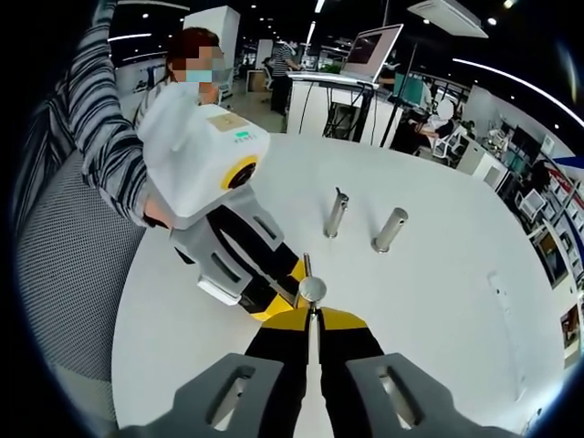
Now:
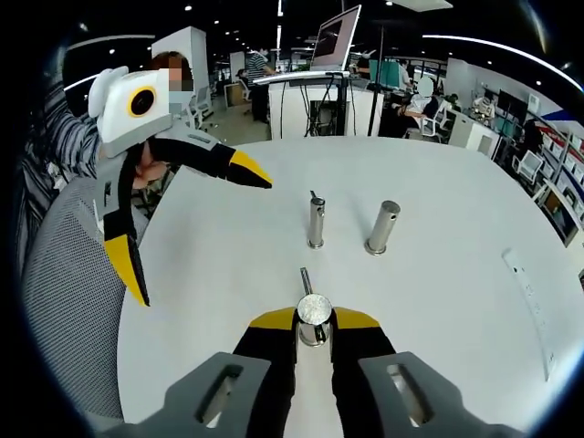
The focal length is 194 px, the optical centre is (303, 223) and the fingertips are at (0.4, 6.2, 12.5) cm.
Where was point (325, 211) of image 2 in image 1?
[347, 206]
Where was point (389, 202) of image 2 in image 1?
[400, 209]
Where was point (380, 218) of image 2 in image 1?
[390, 221]
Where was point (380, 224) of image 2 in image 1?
[388, 227]
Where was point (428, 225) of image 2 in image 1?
[428, 237]
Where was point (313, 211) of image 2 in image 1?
[337, 204]
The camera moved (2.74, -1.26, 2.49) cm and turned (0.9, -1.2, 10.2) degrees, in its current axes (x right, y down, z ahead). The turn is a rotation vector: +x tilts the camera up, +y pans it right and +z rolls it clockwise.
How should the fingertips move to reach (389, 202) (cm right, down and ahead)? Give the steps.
Match in image 1: (400, 209)
Lens distortion: too large to triangulate
Depth ≈ 17.6 cm
Right of the camera ≈ 8.3 cm
Down from the camera ≈ -2.1 cm
From the fingertips = (right, down, depth) - fingertips = (8.3, -2.1, 17.6) - (0.4, 6.2, 12.5) = (7.9, -8.3, 5.1) cm
Between the fingers? no
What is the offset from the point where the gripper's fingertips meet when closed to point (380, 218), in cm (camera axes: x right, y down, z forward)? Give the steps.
Match in image 1: (390, 221)
Lens distortion: too large to triangulate
Depth ≈ 18.1 cm
Right of the camera ≈ 7.5 cm
Down from the camera ≈ -0.5 cm
From the fingertips = (right, down, depth) - fingertips = (7.5, -0.5, 18.1) - (0.4, 6.2, 12.5) = (7.1, -6.7, 5.6) cm
Between the fingers? no
